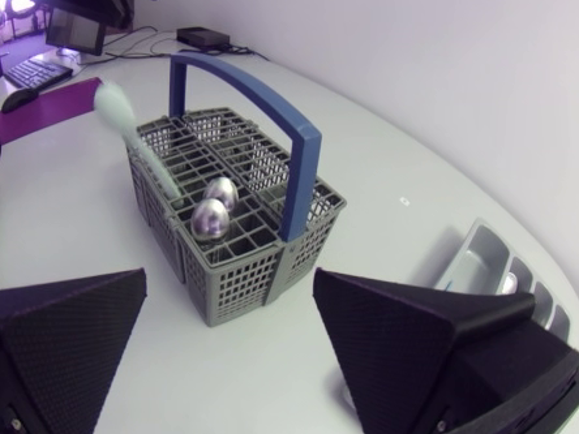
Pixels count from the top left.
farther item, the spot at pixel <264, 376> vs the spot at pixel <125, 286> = The spot at pixel <264, 376>.
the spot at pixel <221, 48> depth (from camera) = 37.7 inches.
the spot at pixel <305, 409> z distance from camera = 9.6 inches.
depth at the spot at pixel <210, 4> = 40.0 inches.
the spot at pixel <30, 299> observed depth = 1.6 inches.
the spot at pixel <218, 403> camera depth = 9.1 inches.
